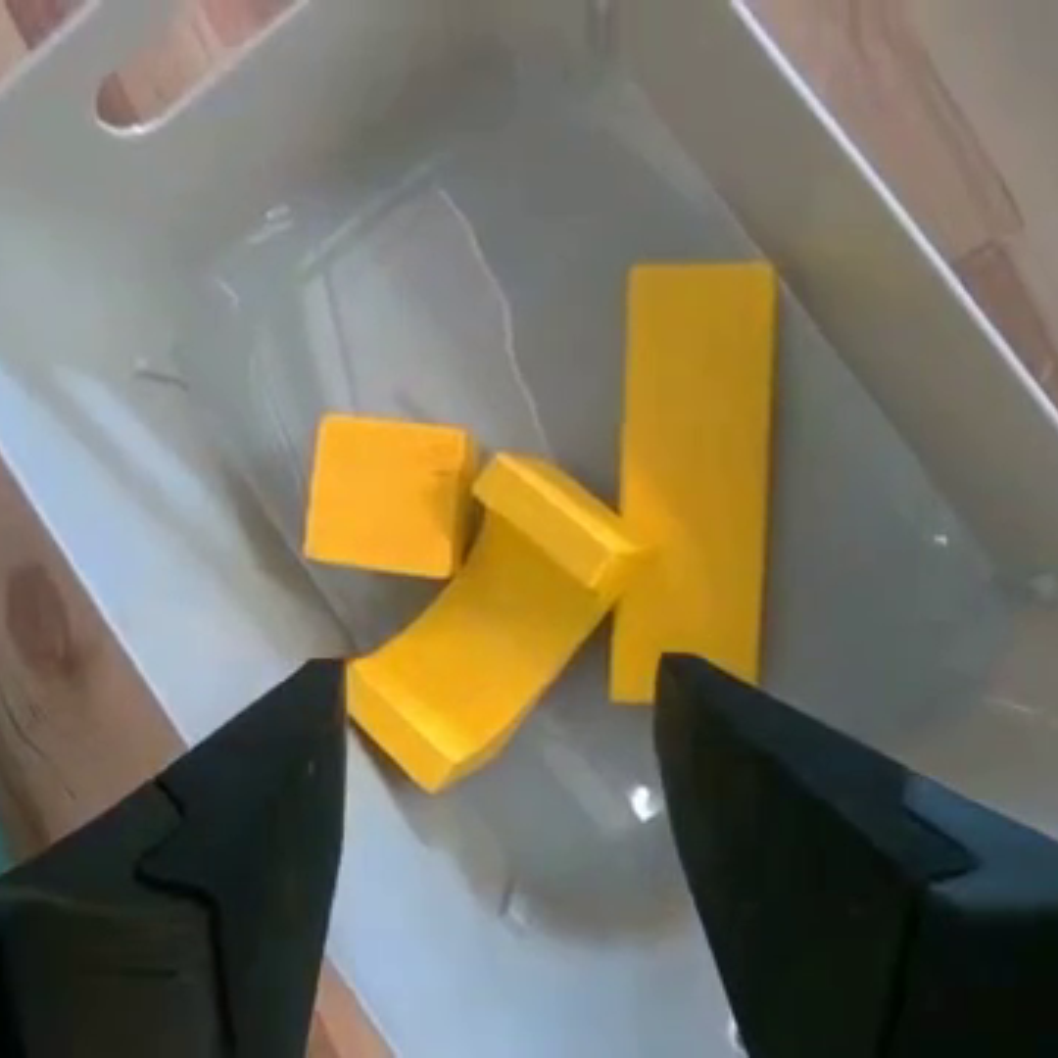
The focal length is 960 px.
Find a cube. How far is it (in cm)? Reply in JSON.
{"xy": [386, 492], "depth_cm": 19.2}
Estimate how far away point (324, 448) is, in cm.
19.5
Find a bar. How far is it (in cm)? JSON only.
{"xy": [697, 468], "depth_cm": 19.1}
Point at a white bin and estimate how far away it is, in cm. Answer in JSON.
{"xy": [51, 324], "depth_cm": 18.5}
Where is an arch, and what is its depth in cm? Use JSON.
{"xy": [462, 683], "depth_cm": 19.4}
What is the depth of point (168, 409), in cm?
21.9
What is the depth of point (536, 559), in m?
0.193
